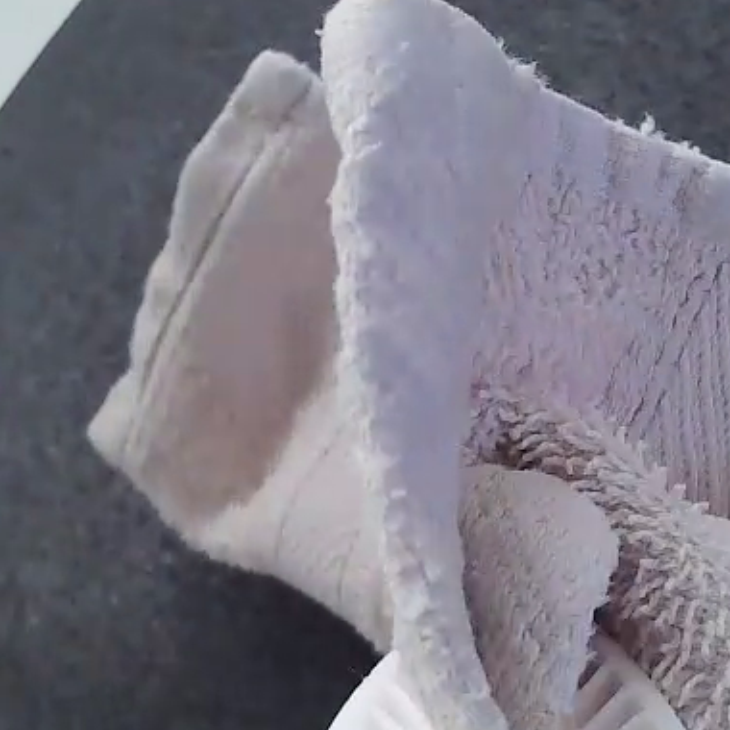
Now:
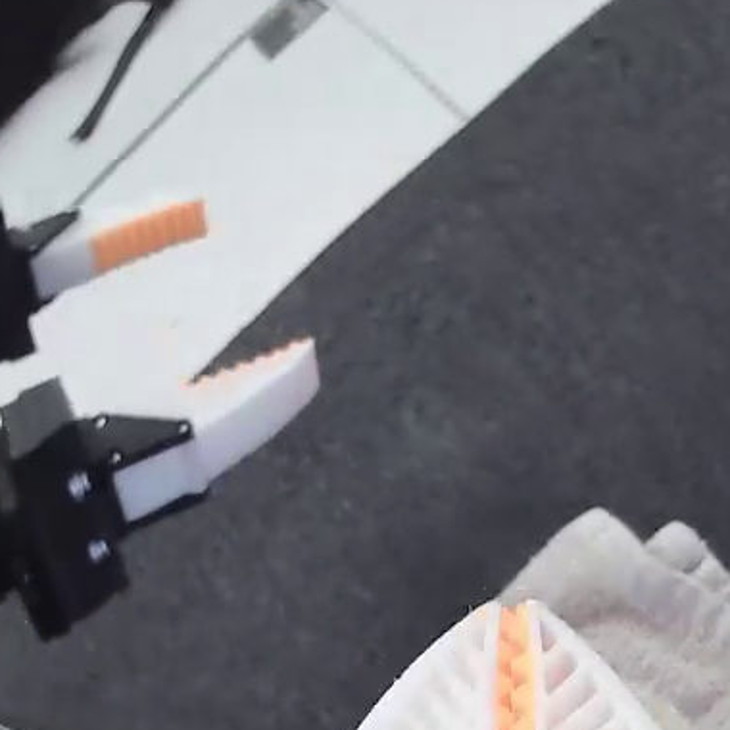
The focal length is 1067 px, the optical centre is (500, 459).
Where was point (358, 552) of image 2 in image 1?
[60, 282]
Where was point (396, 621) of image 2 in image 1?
[94, 327]
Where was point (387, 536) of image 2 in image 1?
[84, 258]
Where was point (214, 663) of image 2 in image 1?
out of view
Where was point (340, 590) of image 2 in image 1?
[46, 322]
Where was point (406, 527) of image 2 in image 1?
[100, 241]
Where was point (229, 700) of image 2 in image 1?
out of view
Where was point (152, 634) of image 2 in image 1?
out of view
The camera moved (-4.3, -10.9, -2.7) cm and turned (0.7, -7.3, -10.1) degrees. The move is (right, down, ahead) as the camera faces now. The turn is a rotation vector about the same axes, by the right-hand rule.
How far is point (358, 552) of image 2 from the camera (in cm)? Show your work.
In image 1: (60, 282)
Lens distortion: too large to triangulate
Depth ≈ 36.6 cm
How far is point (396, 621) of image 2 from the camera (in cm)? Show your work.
In image 1: (94, 327)
Lens distortion: too large to triangulate
Depth ≈ 34.7 cm
